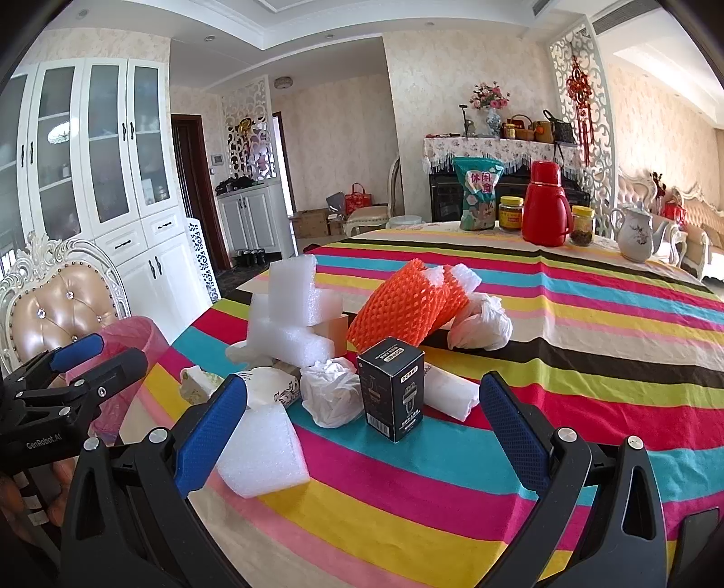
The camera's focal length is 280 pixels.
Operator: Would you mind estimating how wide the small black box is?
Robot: 5.1 centimeters
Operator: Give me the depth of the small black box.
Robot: 20.0 centimeters
